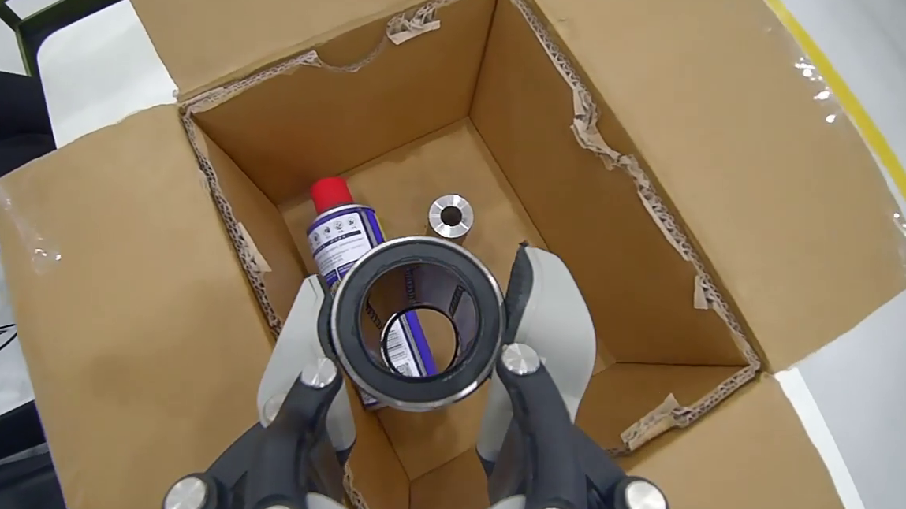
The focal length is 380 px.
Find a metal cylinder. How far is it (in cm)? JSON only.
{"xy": [450, 215], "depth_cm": 32.7}
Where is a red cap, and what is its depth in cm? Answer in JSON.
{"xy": [331, 192], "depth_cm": 31.9}
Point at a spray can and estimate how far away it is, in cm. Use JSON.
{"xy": [345, 230], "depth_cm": 29.7}
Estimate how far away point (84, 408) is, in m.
0.175
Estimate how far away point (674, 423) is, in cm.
19.7
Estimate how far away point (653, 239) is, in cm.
23.0
